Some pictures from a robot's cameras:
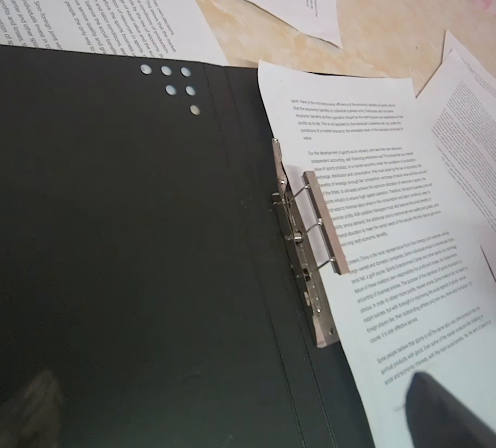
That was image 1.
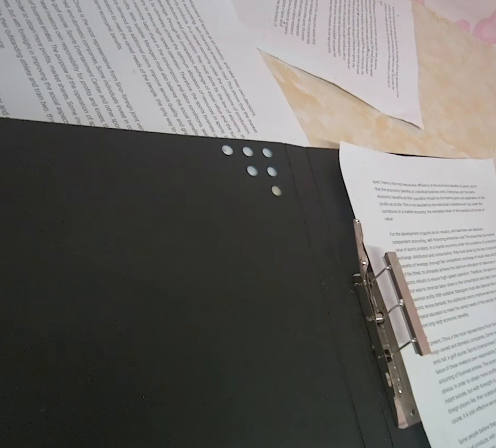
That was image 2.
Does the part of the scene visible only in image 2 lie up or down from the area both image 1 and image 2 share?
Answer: up
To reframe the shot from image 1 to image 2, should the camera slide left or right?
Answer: left
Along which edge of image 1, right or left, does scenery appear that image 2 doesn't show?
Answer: right
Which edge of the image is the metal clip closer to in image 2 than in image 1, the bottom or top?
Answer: bottom
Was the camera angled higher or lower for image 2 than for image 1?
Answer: higher
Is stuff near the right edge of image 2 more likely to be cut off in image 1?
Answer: no
